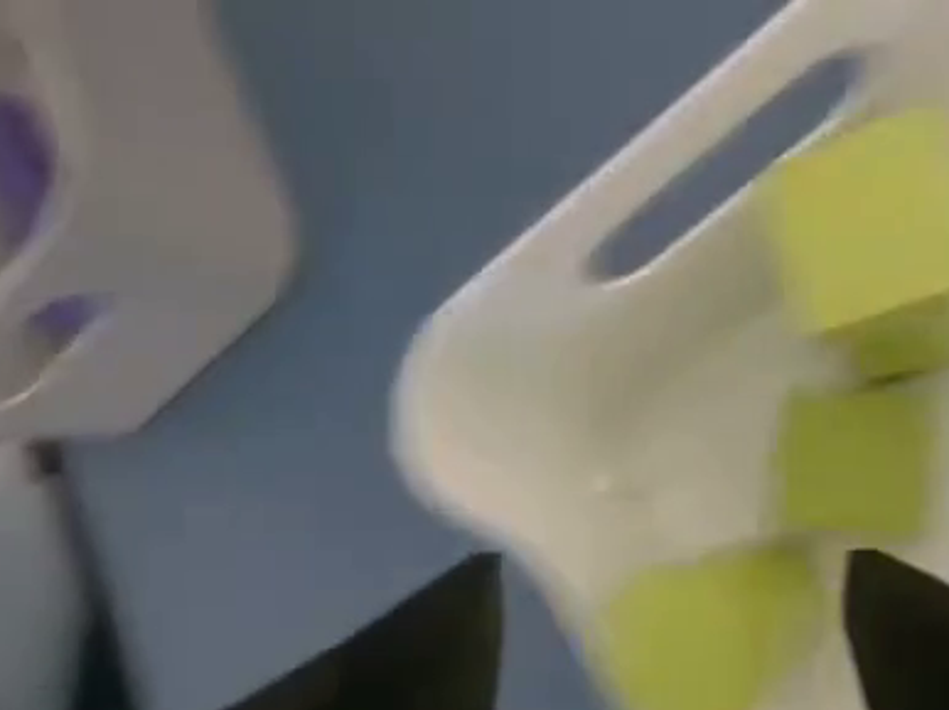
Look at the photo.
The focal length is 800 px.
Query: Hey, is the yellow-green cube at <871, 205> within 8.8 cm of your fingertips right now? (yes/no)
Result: Yes
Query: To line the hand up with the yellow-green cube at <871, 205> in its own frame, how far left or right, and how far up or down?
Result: Right 3.2 cm; up 4.7 cm
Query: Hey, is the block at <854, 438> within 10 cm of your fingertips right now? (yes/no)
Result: Yes
